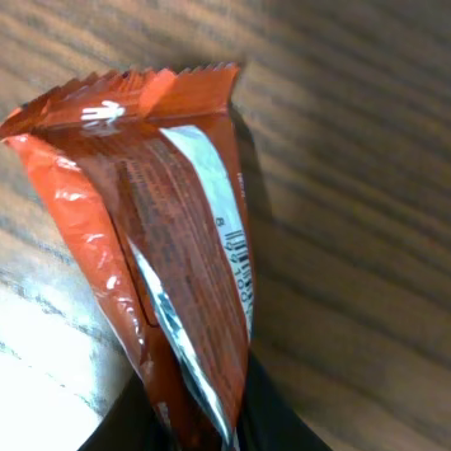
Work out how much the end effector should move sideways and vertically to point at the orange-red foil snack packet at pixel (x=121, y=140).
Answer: Left: 1.1 centimetres, then up: 5.5 centimetres.
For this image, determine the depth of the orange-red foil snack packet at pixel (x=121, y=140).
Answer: 7.2 centimetres.
